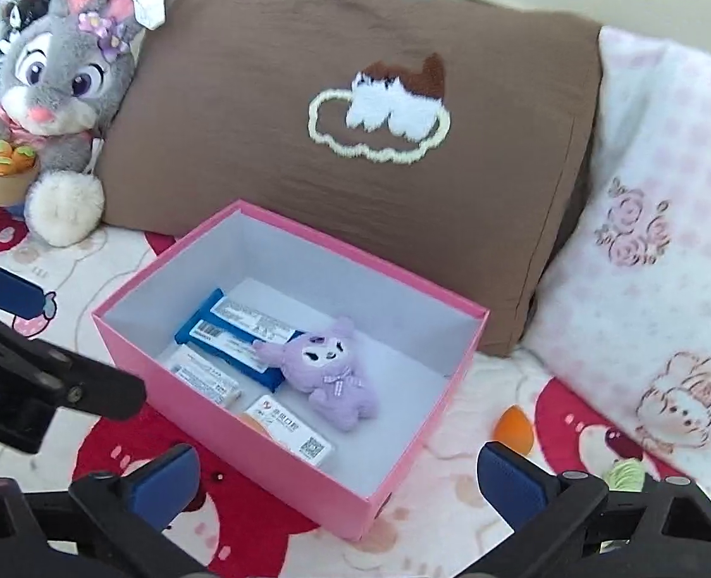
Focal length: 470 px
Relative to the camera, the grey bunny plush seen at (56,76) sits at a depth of 19 inches.
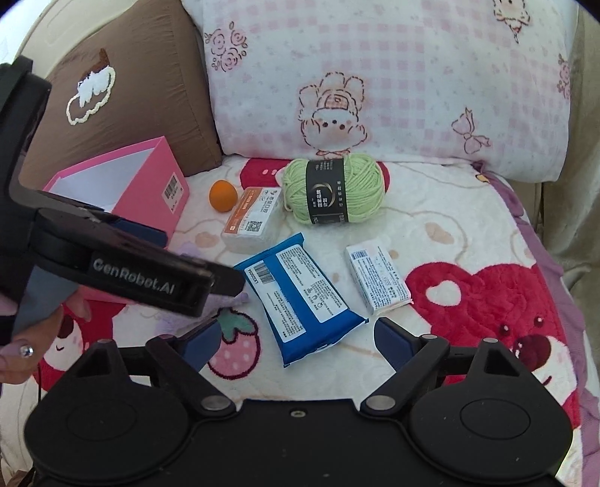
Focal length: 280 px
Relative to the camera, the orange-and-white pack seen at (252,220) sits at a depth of 12 inches.
